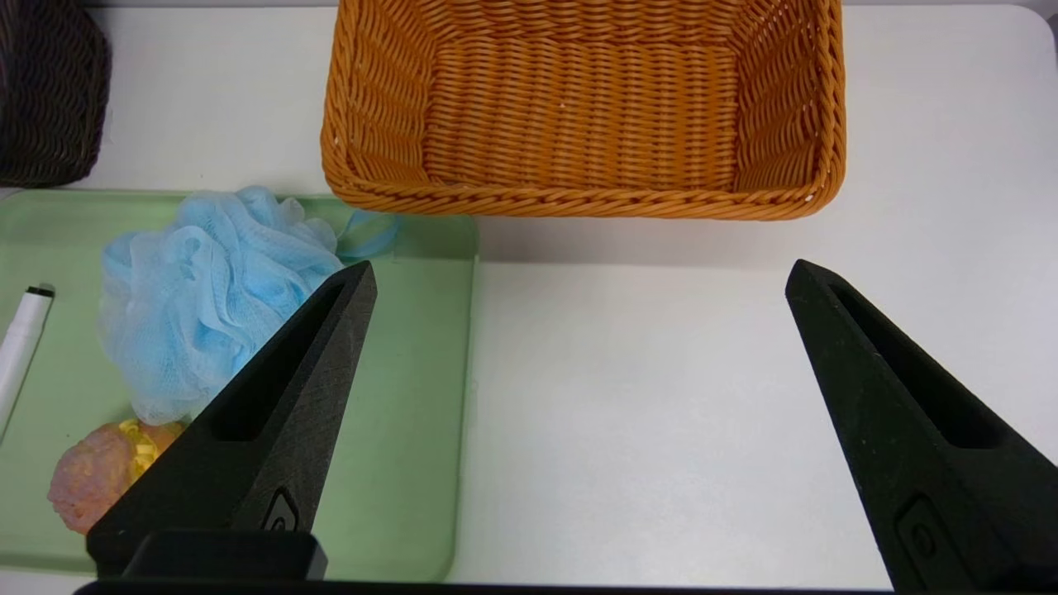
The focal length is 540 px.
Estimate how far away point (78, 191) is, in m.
0.409
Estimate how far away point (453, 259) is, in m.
0.386
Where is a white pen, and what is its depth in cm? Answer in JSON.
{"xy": [27, 325], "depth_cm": 38.5}
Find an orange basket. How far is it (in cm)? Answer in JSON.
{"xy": [526, 108], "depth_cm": 39.7}
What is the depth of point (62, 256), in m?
0.405
